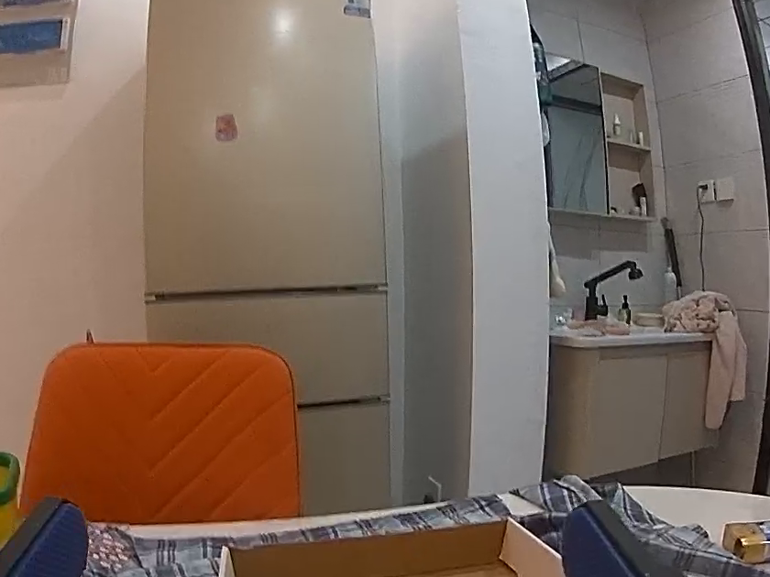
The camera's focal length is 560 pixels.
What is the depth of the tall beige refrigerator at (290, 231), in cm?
121.4
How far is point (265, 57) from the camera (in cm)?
114.6
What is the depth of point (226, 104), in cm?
113.6
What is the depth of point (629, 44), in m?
1.961
